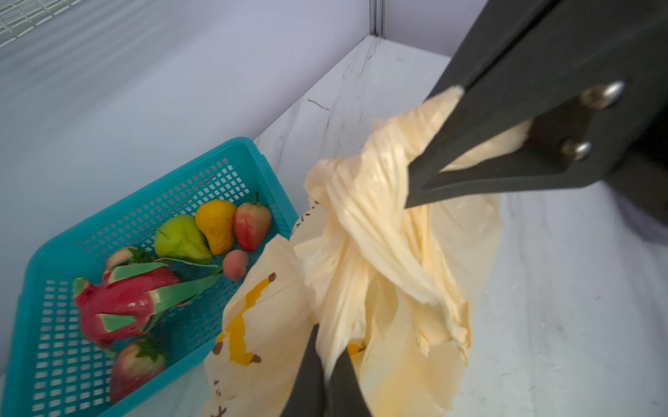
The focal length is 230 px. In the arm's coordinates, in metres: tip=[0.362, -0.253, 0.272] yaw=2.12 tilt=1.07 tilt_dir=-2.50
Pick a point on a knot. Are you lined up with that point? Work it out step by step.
Knot: pixel (361, 216)
Going straight down, the gripper lands at: (359, 363)
Offset right in the picture ~ 0.019 m
Offset up in the picture ~ 0.025 m
Picture right, in the arm's axes = (cos(yaw), sin(yaw)) = (cos(2.12), sin(2.12)) = (-0.522, 0.853)
Picture up, in the arm's axes = (-sin(yaw), cos(yaw)) = (-0.853, -0.522)
Move = offset right * picture right + offset up * picture up = 0.019 * (-0.522, 0.853) + 0.025 * (-0.853, -0.522) = (-0.031, 0.003) m
New position = tip + move = (0.362, -0.253) + (-0.031, 0.003) = (0.331, -0.250) m
Distance to move = sqrt((-0.031)**2 + 0.003**2) = 0.031 m
Lined up (within 0.02 m)? 0.031 >= 0.02, so no
